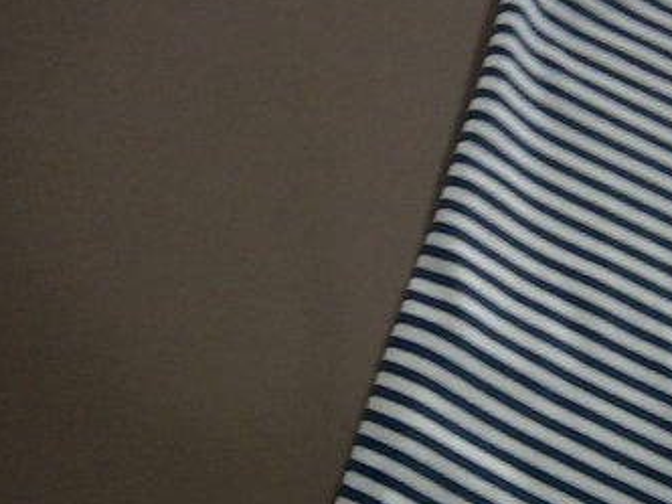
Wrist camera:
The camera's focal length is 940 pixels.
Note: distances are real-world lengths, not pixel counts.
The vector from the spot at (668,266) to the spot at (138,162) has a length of 5 inches.
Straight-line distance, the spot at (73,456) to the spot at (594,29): 7 inches.
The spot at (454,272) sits 9 inches from the camera.
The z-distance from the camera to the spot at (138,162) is 9 inches.
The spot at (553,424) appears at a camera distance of 9 inches.
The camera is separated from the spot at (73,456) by 8 inches.
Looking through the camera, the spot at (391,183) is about 9 inches away.
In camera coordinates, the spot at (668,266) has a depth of 9 inches.
